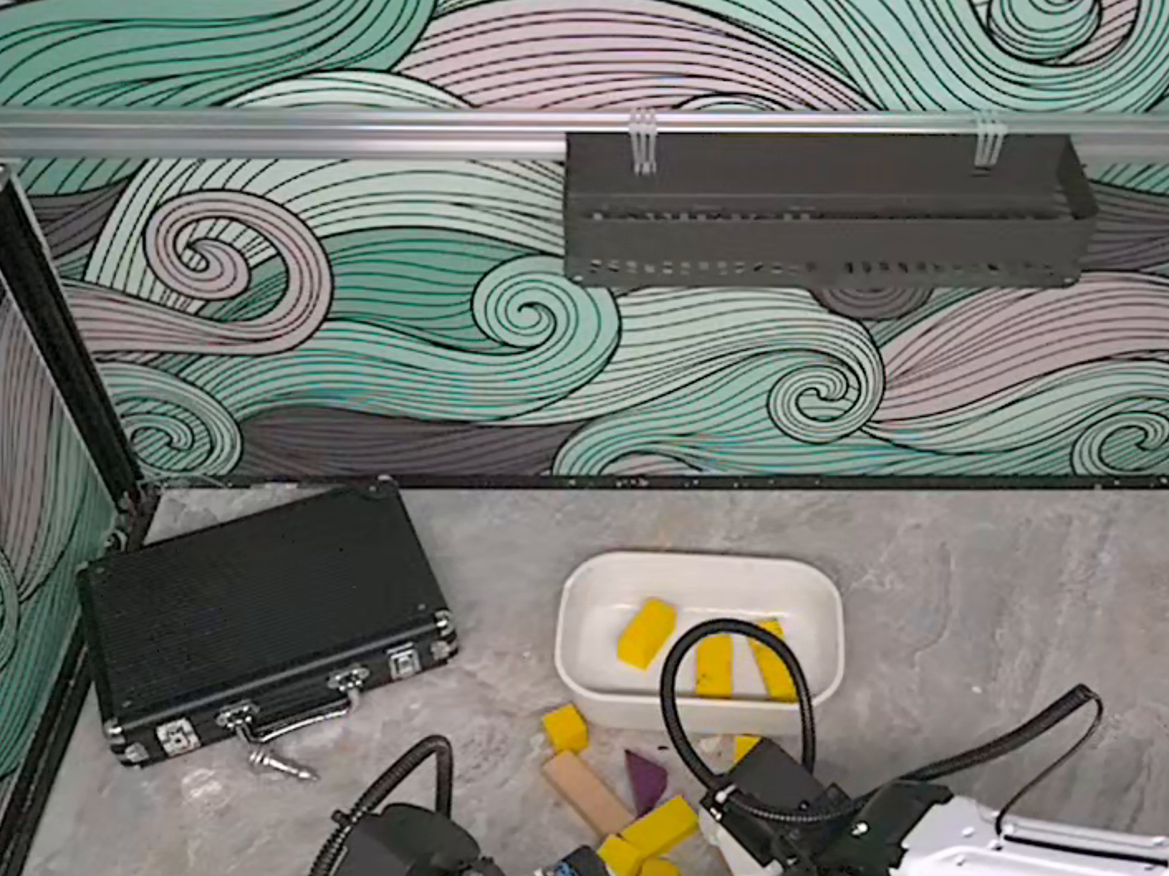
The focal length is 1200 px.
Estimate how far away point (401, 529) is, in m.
1.14
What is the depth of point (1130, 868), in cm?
53.9
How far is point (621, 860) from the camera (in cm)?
93.8
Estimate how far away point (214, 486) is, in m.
1.26
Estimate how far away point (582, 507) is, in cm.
122.6
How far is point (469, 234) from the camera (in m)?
1.07
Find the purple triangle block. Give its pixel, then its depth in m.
(646, 780), 0.995 m
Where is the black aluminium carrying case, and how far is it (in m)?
(196, 631), 1.040 m
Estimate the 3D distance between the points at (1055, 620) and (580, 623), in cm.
44.4
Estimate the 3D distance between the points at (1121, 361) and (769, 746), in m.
0.66
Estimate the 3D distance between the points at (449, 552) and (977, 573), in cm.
51.8
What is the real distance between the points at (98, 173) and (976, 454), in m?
0.87
